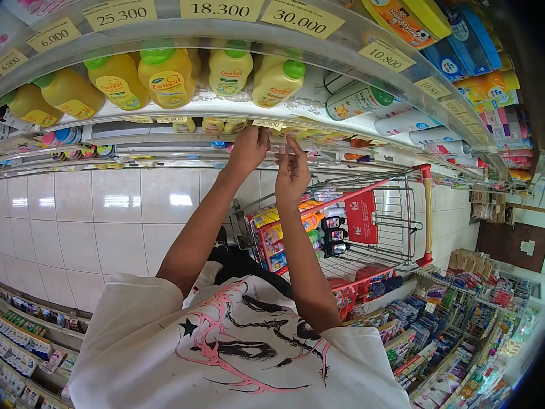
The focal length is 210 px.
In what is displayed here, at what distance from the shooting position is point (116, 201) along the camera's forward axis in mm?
1172

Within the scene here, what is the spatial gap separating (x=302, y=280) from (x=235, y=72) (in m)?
0.36

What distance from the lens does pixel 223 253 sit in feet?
4.36

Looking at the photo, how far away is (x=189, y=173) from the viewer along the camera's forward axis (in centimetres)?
136.1

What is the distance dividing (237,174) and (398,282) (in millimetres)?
2203

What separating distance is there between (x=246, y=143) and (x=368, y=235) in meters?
0.78

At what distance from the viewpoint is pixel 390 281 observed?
1776mm

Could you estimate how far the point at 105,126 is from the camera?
15.73 inches

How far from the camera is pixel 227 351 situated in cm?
21.1

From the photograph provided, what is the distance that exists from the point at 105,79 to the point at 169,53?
0.308 feet

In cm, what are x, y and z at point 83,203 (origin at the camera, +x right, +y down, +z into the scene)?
(-143.6, 0.0, 111.5)

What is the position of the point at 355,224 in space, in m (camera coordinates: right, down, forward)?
(0.407, 0.096, 0.960)

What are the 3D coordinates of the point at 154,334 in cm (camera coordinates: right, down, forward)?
(-12.5, 14.5, 17.0)

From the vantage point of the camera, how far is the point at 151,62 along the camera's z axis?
0.435 ft

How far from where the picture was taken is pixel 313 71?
1.099 ft

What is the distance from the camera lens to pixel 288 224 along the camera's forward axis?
0.42 metres

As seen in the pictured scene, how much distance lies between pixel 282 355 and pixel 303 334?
0.187ft
